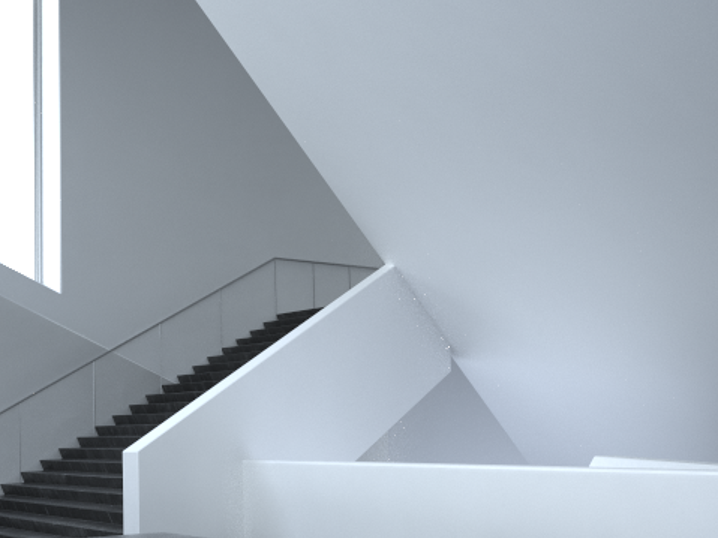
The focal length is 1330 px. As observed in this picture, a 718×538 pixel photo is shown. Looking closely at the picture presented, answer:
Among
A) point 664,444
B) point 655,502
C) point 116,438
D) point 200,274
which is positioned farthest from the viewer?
point 200,274

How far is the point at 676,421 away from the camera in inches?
670

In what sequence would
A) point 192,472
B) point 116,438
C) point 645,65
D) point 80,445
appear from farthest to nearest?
point 80,445, point 116,438, point 192,472, point 645,65

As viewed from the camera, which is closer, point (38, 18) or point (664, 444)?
point (664, 444)

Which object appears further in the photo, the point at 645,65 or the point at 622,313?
the point at 622,313

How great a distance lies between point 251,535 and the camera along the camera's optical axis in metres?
15.4

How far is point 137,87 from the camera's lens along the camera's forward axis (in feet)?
77.0

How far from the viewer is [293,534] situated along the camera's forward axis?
14.7 meters

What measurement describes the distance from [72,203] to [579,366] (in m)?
9.21

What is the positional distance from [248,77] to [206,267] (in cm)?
400

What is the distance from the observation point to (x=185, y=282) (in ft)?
78.5

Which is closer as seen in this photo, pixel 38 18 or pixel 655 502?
pixel 655 502

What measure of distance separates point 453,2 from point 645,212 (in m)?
2.84

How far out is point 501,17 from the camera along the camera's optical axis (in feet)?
38.9

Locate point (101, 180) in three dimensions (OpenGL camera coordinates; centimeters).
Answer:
(-442, 152, -2263)

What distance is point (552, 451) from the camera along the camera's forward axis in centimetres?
2156

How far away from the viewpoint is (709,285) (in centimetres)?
1345

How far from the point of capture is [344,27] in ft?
46.0

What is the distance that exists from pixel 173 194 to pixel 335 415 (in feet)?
25.7

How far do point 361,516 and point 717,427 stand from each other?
16.8ft

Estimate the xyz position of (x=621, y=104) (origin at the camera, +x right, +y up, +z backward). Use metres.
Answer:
(2.30, 1.45, -11.75)

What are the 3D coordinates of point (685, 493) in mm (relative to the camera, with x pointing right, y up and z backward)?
(2444, -1683, -10089)

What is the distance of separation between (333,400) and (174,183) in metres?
7.86
